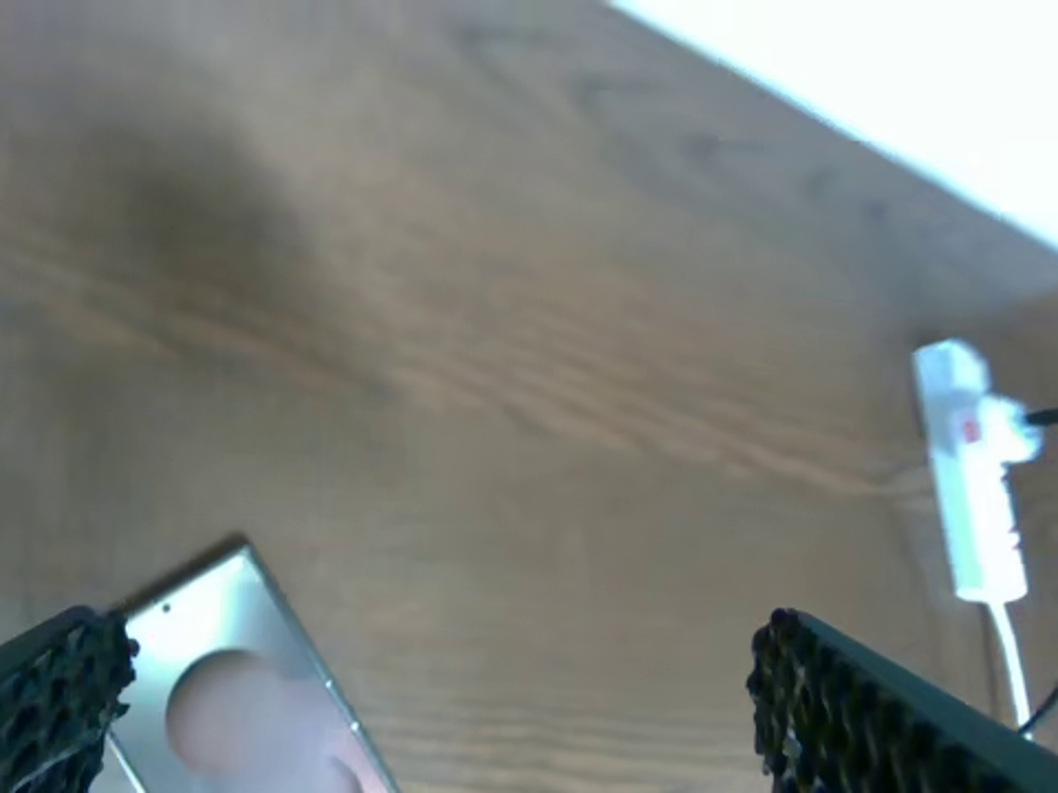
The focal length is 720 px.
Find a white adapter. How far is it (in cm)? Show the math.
Position in the image: (981, 439)
Endpoints: (967, 343), (1013, 599)
Size in pixels = √((1013 - 967)² + (599 - 343)²) = 260 px
Actual size ≈ 20.3 cm
Distance from the camera = focal length × actual size / size in pixels = 720 × 20.3 / 260 = 56.2 cm
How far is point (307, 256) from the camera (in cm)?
35.6
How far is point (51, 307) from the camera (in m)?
0.293
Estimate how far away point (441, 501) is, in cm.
35.5
